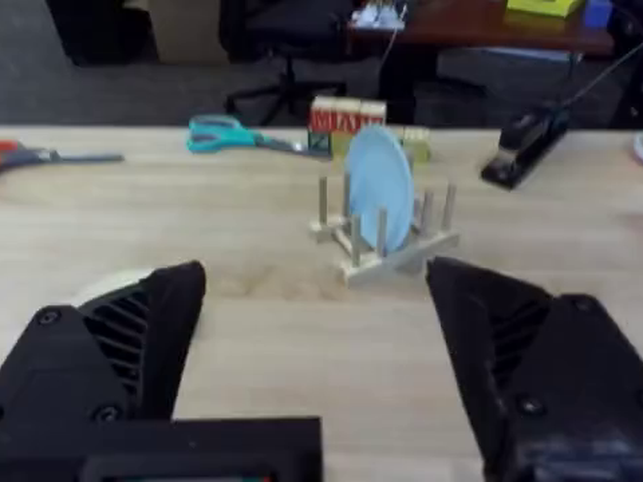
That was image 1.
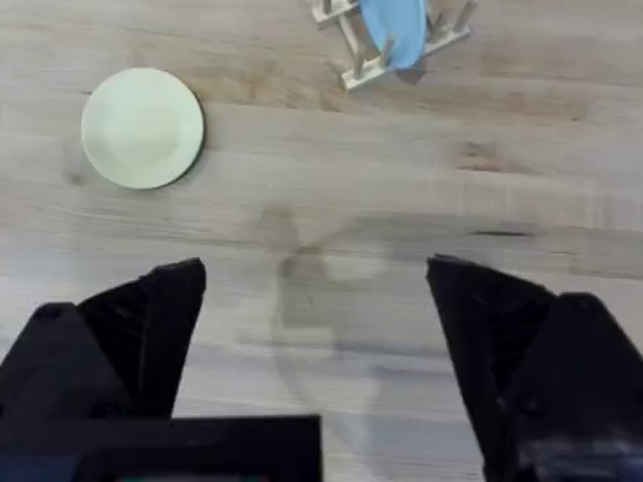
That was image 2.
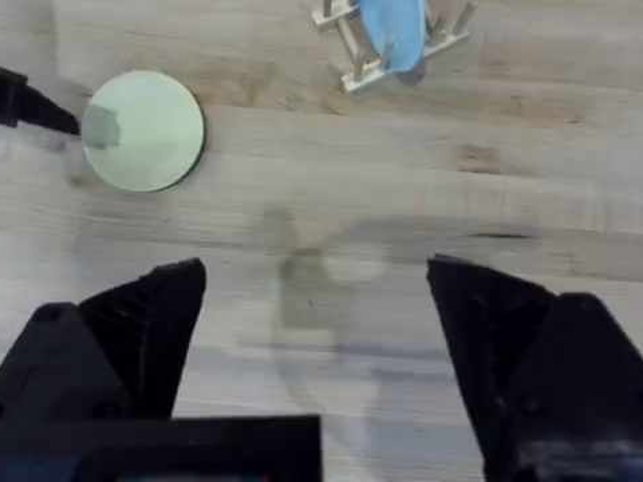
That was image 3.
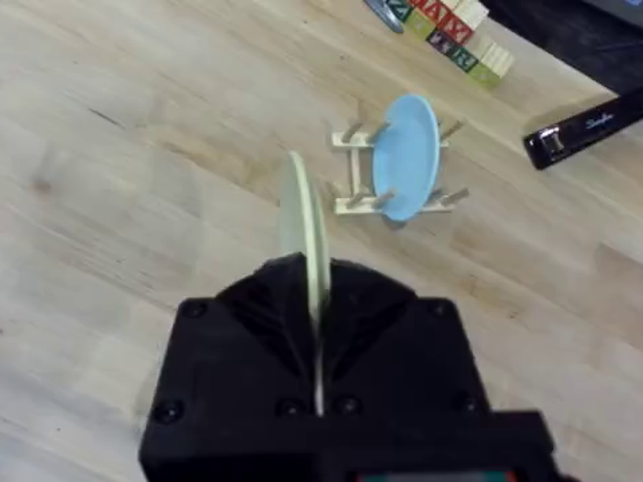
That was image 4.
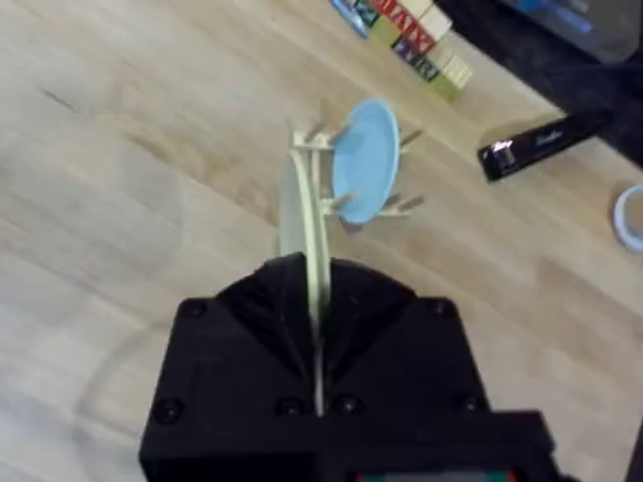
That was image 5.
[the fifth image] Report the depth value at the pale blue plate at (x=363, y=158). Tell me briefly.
Maybe 0.458 metres.
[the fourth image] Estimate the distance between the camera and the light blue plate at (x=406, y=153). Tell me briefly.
Around 0.444 metres.
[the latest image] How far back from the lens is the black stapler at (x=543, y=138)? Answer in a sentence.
The black stapler at (x=543, y=138) sits about 0.524 metres away.
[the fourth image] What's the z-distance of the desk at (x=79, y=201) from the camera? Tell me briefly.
Depth: 0.443 metres.
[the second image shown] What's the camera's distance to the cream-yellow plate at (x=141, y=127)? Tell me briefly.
Estimated at 0.460 metres.
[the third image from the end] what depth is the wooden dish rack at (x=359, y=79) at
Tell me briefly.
0.451 metres, roughly.
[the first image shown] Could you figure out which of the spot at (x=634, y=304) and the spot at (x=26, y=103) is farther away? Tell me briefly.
Looks like the spot at (x=26, y=103).
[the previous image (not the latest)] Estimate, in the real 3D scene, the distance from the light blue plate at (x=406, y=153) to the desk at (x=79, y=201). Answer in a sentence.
It's about 0.301 metres.
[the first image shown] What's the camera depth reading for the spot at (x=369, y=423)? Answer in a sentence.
The spot at (x=369, y=423) sits about 0.354 metres away.
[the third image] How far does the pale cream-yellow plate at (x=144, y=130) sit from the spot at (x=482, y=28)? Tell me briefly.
approx 0.339 metres
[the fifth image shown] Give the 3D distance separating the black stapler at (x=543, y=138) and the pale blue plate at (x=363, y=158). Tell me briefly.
Just about 0.210 metres.
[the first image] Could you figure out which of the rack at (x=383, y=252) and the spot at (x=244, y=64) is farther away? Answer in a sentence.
The spot at (x=244, y=64) is the farther one.
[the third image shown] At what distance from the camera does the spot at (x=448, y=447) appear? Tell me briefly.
Depth: 0.460 metres.
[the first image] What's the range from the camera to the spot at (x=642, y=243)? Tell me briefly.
Maybe 0.494 metres.
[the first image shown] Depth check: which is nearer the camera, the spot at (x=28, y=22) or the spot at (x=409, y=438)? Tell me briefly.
The spot at (x=409, y=438), it seems.
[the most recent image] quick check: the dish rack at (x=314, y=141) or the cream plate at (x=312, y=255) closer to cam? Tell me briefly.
the cream plate
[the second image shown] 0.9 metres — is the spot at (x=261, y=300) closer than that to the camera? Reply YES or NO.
YES
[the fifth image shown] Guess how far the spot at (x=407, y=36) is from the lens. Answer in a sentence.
I'd say 0.521 metres.
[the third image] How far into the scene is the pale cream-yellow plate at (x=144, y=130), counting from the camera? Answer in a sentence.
It's about 0.463 metres away.
